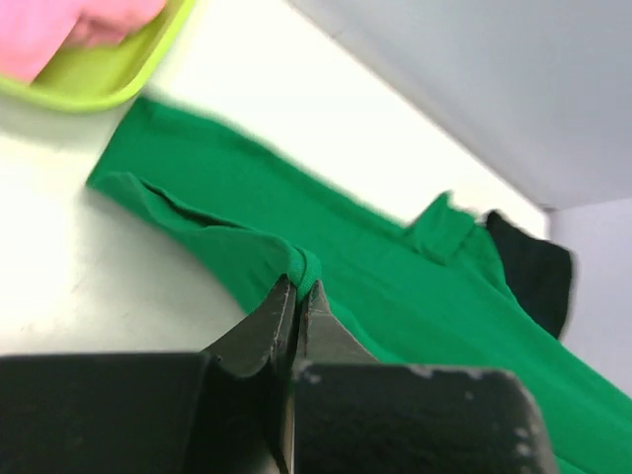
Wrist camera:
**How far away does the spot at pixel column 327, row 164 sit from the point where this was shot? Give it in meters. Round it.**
About 0.51 meters

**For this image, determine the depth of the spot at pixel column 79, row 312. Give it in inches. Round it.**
About 13 inches

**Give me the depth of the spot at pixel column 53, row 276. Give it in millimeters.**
About 320 millimeters

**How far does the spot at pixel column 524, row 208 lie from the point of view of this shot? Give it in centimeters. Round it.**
About 83 centimeters

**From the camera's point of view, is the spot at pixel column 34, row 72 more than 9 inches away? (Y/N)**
Y

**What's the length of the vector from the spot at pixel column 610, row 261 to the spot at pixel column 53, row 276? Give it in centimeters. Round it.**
About 97 centimeters

